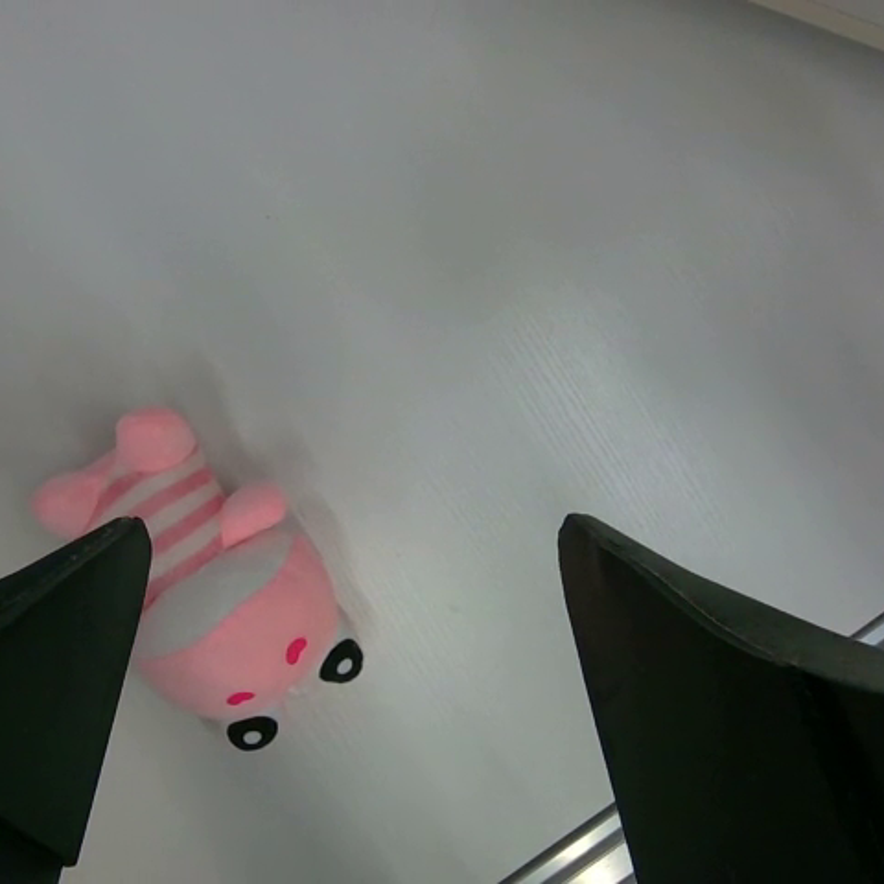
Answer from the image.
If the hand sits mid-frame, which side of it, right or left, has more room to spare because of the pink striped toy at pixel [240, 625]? right
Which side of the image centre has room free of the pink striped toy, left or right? right
